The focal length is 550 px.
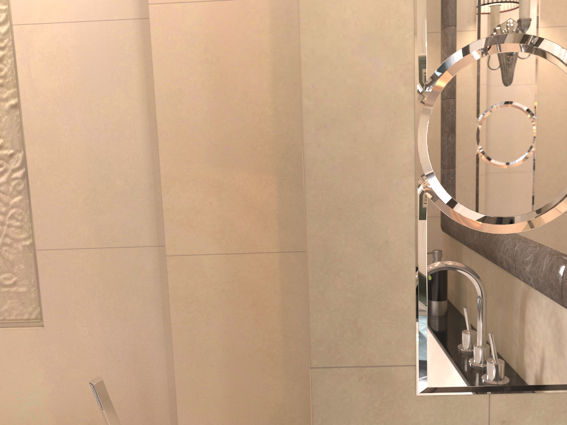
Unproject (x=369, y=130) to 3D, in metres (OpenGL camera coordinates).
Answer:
(0.10, 0.10, -0.66)

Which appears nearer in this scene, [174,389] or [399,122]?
[399,122]

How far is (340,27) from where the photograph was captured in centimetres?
65

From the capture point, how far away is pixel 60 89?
1571mm

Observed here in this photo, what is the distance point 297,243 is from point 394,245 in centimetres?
78

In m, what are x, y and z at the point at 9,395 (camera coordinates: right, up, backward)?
(-0.84, -0.56, -1.69)

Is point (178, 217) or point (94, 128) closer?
point (178, 217)

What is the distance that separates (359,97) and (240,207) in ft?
2.70

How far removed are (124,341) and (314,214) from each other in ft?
3.86

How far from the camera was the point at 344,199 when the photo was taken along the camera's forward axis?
2.21 feet

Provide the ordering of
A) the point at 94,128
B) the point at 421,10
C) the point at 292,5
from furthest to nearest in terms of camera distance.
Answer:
the point at 94,128 > the point at 292,5 > the point at 421,10

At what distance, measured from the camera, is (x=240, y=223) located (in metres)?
1.45

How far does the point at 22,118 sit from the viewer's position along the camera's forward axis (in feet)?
5.20

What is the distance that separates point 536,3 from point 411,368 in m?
0.46

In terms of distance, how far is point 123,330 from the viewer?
1654 millimetres

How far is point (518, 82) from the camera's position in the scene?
0.64 m

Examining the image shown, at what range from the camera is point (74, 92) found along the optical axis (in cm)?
157

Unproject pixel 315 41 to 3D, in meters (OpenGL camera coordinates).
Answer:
(0.04, 0.20, -0.65)

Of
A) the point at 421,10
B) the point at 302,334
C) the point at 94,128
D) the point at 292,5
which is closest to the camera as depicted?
the point at 421,10

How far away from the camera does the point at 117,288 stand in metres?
1.64

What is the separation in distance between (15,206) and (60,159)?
0.69 feet

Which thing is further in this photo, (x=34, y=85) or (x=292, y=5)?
(x=34, y=85)

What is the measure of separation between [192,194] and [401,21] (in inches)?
35.4
